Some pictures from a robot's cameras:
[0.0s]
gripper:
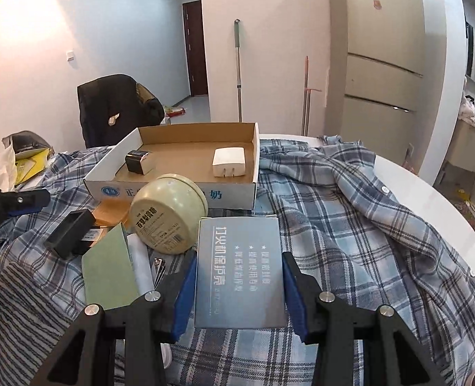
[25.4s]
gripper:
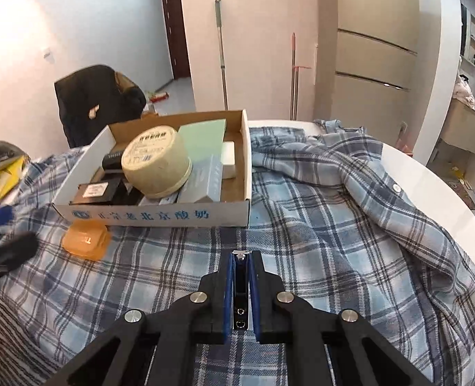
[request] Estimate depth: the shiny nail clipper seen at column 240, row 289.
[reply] Looks like 102 millimetres.
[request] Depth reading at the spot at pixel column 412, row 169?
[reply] 263 millimetres.
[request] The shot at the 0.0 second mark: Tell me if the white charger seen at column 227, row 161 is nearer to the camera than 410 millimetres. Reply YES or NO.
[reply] YES
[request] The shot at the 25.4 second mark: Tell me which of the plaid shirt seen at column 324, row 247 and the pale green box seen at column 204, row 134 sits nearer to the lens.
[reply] Looks like the plaid shirt.
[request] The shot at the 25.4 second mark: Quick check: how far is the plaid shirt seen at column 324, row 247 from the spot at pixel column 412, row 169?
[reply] roughly 259 millimetres
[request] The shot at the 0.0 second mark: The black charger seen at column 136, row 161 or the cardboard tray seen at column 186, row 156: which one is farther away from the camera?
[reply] The cardboard tray is the farther one.
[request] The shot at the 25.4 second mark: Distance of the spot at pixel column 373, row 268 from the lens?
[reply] It's 158 millimetres away.
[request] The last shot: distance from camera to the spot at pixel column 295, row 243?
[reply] Roughly 181 millimetres.
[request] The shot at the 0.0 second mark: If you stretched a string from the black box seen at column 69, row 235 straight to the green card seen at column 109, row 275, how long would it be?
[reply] It's about 84 millimetres.
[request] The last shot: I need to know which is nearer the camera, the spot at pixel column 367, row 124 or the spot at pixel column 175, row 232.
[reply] Closer: the spot at pixel column 175, row 232
